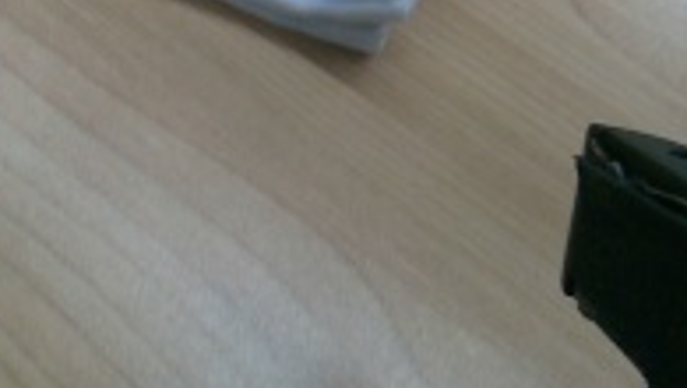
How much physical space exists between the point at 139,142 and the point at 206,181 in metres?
0.019

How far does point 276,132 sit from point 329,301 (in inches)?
1.65

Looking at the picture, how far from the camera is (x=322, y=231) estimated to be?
0.574 ft

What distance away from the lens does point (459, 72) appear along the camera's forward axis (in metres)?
0.200

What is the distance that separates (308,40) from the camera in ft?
0.640

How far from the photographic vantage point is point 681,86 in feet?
0.691

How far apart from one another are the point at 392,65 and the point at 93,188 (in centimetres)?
8.1

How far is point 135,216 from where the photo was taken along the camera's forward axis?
0.167 metres

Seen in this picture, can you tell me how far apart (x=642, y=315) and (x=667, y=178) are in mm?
15

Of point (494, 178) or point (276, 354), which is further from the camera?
point (494, 178)

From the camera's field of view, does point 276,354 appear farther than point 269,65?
No

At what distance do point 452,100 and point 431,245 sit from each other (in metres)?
0.039

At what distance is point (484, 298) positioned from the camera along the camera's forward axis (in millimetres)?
176

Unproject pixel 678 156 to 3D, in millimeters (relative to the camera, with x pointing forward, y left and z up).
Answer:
(94, -37, 5)

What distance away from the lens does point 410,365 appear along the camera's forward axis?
0.167 m

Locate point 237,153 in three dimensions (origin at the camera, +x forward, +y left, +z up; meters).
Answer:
(0.178, 0.025, 0.009)

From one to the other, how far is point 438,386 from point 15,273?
91 mm

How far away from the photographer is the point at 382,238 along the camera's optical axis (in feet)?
0.581

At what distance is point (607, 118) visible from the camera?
0.663ft

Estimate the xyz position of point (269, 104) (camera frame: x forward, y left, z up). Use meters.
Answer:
(0.185, 0.018, 0.022)

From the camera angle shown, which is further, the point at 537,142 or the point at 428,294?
the point at 537,142
